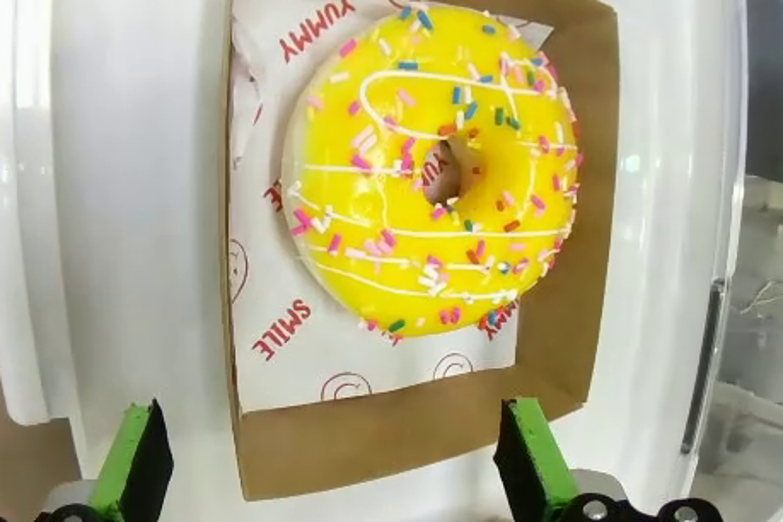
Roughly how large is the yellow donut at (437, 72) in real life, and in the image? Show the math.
Physical size ≈ 8.5 cm
Opposite edges: (350, 41), (513, 299)
Apparent size = √((513 - 350)² + (299 - 41)²) = 305 px
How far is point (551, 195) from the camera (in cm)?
17.1
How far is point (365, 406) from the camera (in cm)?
19.0
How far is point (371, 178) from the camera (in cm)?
14.9
